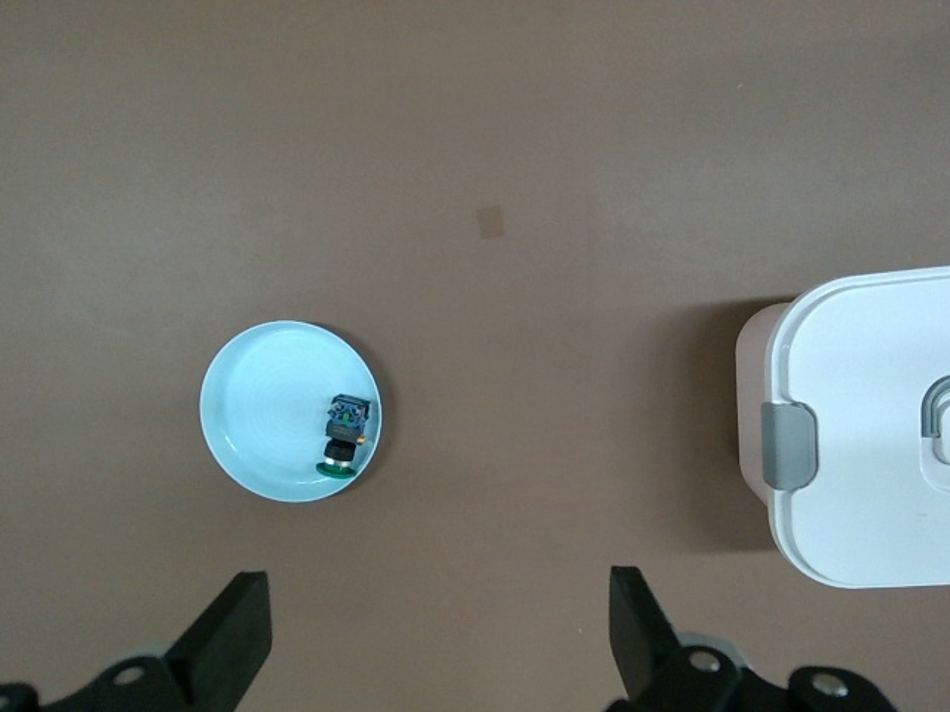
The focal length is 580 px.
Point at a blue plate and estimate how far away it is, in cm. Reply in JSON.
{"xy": [272, 384], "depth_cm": 58.5}
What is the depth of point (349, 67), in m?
0.548
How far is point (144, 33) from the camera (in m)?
0.554
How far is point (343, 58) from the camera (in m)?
0.547
